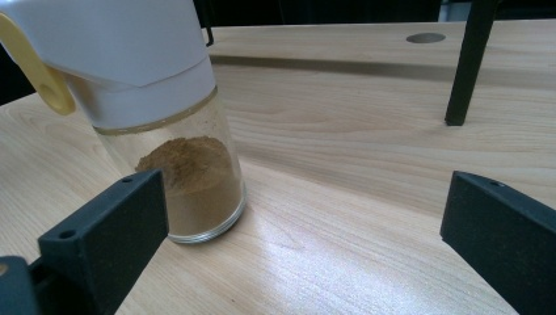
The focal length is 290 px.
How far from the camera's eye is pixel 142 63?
9.6 centimetres

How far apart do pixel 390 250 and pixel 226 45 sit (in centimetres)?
47.5

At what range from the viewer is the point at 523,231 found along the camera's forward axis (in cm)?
6.0

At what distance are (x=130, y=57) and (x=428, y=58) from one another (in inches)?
13.60

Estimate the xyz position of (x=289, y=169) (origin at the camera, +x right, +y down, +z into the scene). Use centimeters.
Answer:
(0.8, 0.9, 20.1)

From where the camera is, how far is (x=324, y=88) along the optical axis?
0.31 m

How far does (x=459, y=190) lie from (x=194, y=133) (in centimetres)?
9.6

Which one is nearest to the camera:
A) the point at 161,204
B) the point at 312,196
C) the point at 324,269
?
the point at 161,204

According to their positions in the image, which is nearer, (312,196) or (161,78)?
(161,78)

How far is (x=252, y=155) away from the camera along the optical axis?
0.725 ft

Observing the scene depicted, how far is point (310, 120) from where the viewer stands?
0.839 feet

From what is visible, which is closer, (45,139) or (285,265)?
(285,265)

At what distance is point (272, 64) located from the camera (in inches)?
15.49

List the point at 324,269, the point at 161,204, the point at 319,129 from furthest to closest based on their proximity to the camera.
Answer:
the point at 319,129, the point at 324,269, the point at 161,204

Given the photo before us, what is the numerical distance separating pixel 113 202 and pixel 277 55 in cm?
39.3

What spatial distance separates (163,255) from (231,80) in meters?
0.26

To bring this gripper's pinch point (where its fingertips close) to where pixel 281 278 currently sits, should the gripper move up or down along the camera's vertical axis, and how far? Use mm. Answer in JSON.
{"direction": "down", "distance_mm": 51}

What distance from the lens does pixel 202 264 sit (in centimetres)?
14.7

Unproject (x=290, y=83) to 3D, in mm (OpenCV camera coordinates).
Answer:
(15, -85, 330)

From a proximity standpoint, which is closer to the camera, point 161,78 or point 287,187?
point 161,78

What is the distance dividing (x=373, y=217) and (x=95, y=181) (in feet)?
0.68

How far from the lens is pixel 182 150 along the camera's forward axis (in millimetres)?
120

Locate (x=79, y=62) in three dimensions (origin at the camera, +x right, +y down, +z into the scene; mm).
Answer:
(-61, -29, 87)

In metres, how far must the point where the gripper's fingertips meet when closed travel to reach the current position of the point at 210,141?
0.04

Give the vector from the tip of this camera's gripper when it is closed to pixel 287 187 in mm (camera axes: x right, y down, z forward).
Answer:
(-2, 13, 75)

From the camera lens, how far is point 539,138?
0.19 meters

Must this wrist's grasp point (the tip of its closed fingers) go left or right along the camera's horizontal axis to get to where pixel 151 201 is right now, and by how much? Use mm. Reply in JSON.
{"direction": "left", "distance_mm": 46}
